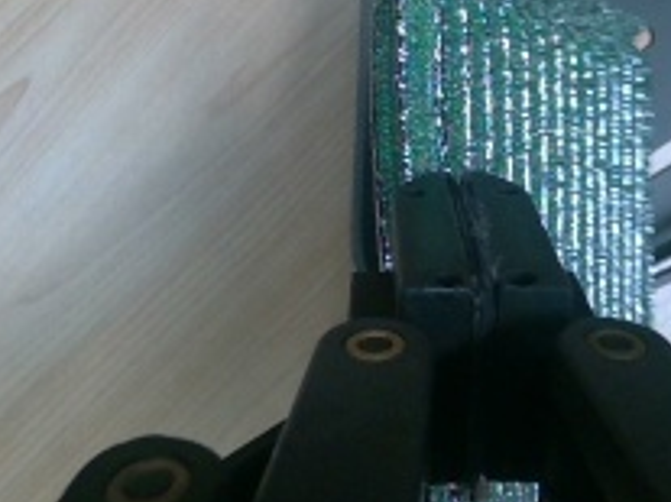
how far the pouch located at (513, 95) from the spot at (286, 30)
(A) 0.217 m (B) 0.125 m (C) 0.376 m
B
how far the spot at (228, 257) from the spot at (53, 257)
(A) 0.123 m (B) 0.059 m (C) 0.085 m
B
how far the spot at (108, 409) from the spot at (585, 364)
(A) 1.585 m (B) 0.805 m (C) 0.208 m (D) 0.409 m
C
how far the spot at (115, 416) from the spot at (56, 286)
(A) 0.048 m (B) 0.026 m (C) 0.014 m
A
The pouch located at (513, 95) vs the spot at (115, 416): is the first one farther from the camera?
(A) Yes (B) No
B
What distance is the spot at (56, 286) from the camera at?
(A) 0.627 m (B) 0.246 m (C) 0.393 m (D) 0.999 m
B
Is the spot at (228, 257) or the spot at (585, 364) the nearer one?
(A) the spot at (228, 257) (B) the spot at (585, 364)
B
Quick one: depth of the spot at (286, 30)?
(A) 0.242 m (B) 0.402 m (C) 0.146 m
A
